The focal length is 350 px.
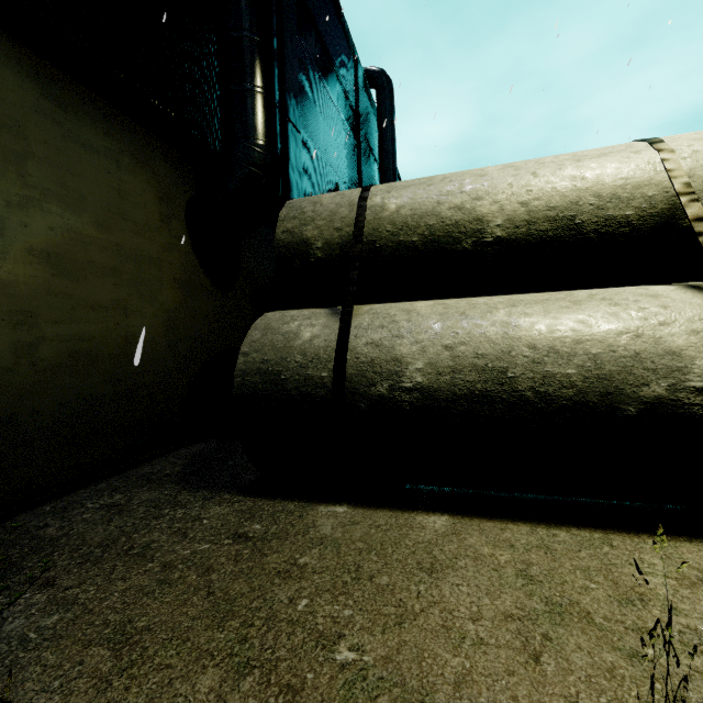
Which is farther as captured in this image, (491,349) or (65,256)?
(65,256)

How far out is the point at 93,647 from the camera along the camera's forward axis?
1.83 m

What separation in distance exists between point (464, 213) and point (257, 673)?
164 inches

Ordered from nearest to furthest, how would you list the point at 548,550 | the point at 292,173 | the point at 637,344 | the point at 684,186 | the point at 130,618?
the point at 130,618, the point at 548,550, the point at 637,344, the point at 684,186, the point at 292,173

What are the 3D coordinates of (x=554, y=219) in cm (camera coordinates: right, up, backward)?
(210, 137, -364)

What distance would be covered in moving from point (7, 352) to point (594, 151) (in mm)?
6548

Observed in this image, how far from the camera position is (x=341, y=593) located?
215 centimetres

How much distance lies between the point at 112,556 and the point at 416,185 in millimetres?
4740

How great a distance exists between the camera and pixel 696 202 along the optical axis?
314cm

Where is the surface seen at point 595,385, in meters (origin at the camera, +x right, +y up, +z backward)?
(1.89, -0.26, -2.72)

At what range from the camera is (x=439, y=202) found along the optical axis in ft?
13.3

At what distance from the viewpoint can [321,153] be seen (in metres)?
12.3

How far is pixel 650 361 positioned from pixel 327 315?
2.84m

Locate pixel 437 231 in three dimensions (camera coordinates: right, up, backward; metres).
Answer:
(0.98, 1.36, -3.98)

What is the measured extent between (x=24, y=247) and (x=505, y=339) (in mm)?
4946

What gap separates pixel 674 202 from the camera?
3.35m

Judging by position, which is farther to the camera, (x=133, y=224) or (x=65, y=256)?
(x=133, y=224)

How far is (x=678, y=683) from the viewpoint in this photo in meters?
1.53

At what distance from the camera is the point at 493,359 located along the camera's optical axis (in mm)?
2986

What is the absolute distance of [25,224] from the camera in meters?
3.74

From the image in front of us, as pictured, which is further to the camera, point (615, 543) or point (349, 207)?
point (349, 207)

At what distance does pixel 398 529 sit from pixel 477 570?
70 centimetres

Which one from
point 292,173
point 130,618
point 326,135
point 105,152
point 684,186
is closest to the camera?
point 130,618
